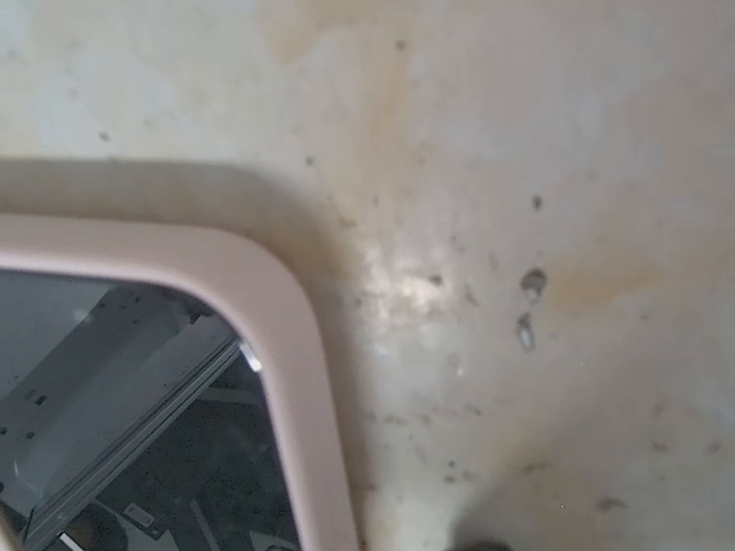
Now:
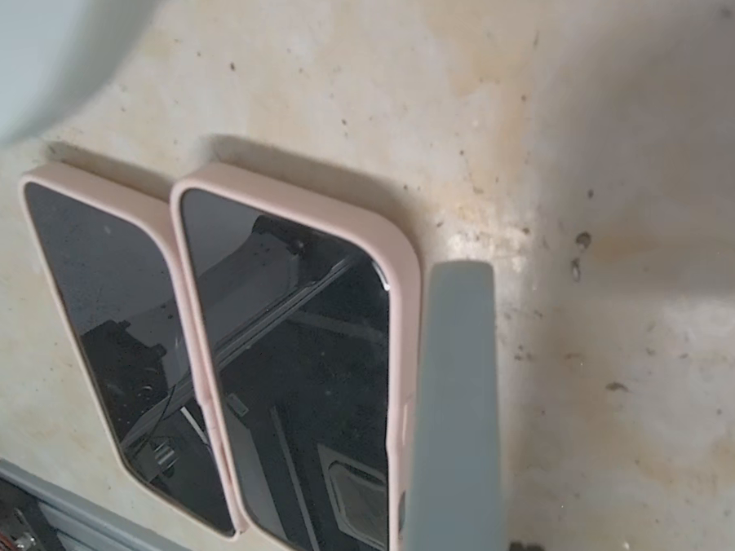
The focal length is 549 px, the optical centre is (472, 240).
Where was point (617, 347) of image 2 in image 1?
[605, 446]
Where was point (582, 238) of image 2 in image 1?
[532, 279]
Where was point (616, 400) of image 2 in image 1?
[610, 524]
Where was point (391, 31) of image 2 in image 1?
out of view
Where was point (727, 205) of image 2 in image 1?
out of view
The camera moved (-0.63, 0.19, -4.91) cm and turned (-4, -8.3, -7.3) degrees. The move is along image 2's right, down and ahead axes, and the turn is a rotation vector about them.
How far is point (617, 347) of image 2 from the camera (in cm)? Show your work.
In image 1: (605, 446)
Lens distortion: small, but non-square pixels can throw off triangulation
Depth by eye ~ 12.5 cm
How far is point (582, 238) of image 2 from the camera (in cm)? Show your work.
In image 1: (532, 279)
Lens distortion: small
With the camera's turn undone = (532, 279) rotated by (4, 8.3, 7.3) degrees = (611, 254)
Parallax in x = 611 - 582 = 29 px
Pixels from centre = 611 - 472 = 139 px
Depth = (focal length * move right - pixels from centre * move ahead) / parallax = (549 * (-0.63) - 139 * (-4.91)) / 29 = (-345.87 - (-682.49)) / 29 = 336.62 / 29 = 11.6 cm
